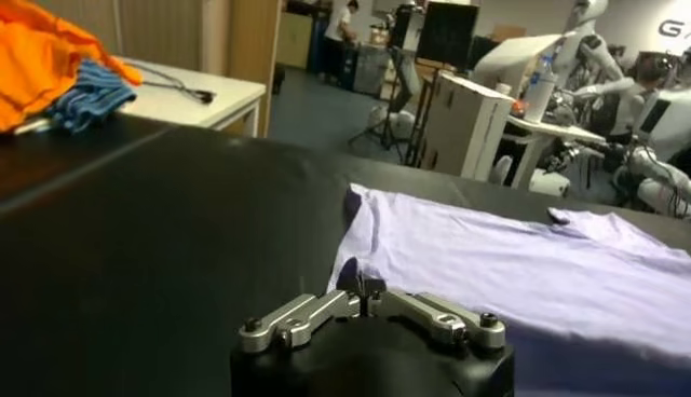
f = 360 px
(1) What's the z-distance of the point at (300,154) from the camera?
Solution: About 24.7 inches.
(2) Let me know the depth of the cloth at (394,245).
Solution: About 15.9 inches.
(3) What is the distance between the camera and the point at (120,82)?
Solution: About 23.9 inches.
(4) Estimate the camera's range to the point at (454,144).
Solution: About 59.4 inches.
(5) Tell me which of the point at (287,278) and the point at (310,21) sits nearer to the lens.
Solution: The point at (287,278).
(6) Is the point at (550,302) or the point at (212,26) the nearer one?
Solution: The point at (550,302).
